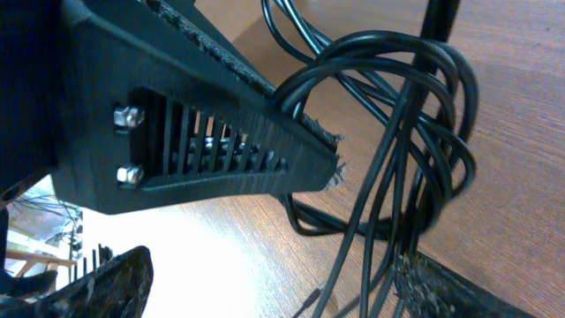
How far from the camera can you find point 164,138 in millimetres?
88

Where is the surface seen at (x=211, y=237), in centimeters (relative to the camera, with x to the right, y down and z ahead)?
(-9.7, 11.1, 40.4)

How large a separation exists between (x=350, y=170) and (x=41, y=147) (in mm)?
323

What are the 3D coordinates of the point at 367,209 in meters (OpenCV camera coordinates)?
(0.097, 0.057, 0.317)

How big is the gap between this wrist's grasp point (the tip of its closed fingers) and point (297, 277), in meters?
0.23

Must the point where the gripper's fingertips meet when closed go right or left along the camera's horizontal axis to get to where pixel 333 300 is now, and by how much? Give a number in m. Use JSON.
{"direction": "right", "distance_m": 0.052}

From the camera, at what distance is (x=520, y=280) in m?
0.22

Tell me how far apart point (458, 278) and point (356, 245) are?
0.24m

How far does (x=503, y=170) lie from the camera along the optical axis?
0.904ft

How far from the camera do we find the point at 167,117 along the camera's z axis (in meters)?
0.08

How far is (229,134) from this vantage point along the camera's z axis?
90mm

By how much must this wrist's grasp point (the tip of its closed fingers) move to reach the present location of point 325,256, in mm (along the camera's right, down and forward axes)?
(49, 71, 214)

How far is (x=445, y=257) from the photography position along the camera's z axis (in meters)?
0.26

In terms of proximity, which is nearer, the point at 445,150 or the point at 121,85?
the point at 121,85

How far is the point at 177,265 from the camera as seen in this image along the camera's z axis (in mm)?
402

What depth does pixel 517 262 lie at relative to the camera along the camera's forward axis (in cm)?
23.0

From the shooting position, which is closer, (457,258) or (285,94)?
(285,94)

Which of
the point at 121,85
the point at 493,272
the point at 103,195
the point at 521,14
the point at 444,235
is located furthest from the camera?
the point at 521,14

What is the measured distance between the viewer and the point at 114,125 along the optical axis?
0.247ft

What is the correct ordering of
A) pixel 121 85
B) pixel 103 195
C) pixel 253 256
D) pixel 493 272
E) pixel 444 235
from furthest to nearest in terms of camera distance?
pixel 253 256, pixel 444 235, pixel 493 272, pixel 103 195, pixel 121 85

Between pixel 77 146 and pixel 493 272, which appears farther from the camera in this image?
pixel 493 272

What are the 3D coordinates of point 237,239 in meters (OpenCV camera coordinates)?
(-0.057, 0.108, 0.379)

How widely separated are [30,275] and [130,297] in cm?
220.5

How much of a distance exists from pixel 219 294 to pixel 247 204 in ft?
0.40

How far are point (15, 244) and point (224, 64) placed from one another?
2555mm

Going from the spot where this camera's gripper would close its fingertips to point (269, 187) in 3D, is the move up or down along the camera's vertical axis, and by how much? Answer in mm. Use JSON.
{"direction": "up", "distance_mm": 25}

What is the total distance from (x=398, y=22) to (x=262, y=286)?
0.48 meters
